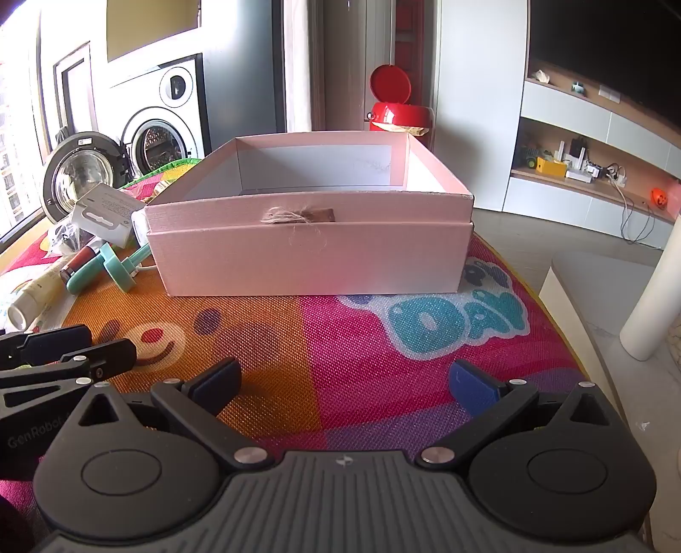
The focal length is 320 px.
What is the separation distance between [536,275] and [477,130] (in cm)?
77.0

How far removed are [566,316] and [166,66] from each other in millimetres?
1578

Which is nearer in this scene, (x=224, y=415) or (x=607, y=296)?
(x=224, y=415)

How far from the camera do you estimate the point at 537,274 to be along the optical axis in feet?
3.83

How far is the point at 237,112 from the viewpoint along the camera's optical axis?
1.08m

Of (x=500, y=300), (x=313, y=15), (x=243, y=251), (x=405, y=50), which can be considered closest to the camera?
(x=243, y=251)

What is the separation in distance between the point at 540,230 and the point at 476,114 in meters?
0.70

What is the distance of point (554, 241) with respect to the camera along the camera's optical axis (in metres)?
1.38

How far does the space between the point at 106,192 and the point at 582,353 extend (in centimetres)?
61.3

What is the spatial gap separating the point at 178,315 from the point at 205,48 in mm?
1287

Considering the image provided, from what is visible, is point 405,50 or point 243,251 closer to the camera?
point 243,251

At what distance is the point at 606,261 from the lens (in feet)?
1.53

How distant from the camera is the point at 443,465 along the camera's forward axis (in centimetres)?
5.2

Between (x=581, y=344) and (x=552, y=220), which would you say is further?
(x=552, y=220)

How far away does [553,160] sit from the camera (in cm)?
152.4

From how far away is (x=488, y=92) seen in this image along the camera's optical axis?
1.22m

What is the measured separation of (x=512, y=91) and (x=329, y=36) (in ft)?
2.97

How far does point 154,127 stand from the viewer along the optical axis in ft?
3.85

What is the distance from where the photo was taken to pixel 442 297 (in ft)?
0.65

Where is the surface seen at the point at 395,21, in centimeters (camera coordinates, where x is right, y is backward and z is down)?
(22.5, -103.7, -118.7)

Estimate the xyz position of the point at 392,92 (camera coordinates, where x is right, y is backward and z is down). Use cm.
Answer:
(20.3, -116.1, -82.7)

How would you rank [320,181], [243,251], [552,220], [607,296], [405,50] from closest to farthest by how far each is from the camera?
1. [243,251]
2. [320,181]
3. [607,296]
4. [405,50]
5. [552,220]

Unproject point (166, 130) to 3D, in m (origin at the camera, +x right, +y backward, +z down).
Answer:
(-0.835, -1.181, -0.728)
